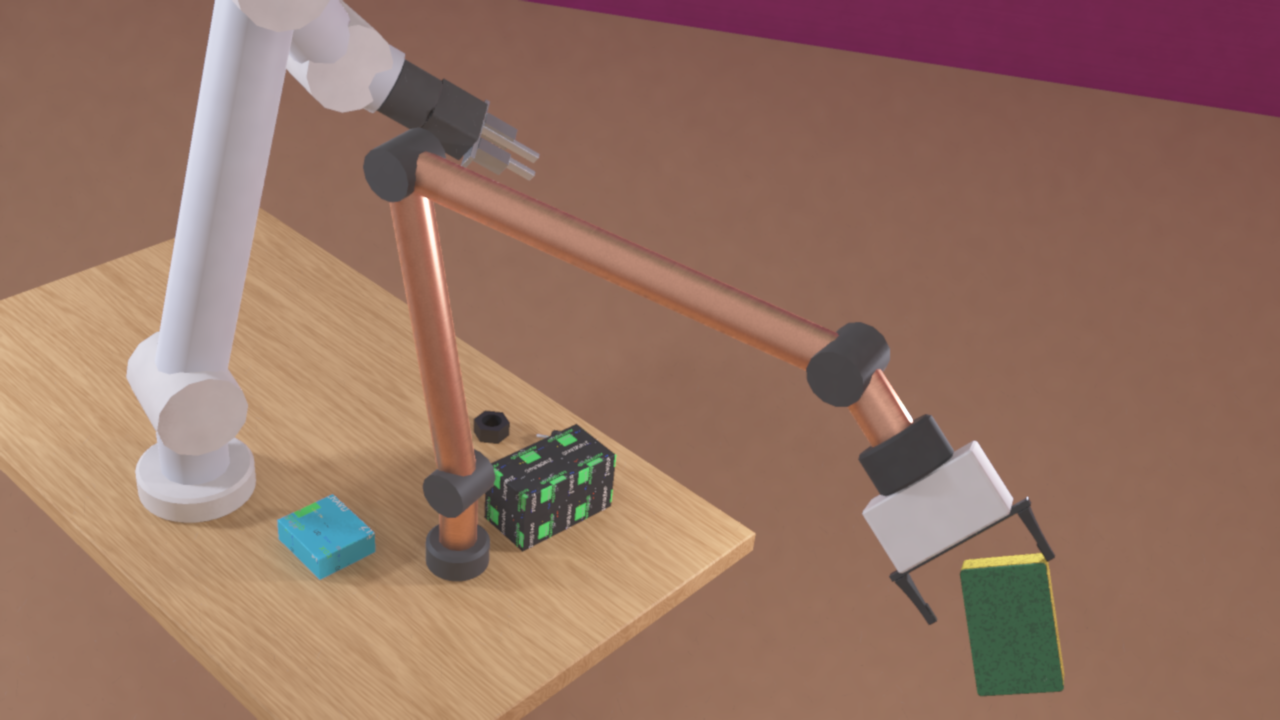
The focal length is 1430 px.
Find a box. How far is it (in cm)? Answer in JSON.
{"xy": [326, 536], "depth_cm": 153.1}
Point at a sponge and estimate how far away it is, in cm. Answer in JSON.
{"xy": [1012, 625], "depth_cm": 117.1}
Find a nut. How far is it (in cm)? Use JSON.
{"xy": [491, 427], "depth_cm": 172.5}
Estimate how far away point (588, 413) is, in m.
2.844
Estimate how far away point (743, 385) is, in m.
2.971
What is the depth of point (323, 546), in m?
1.518
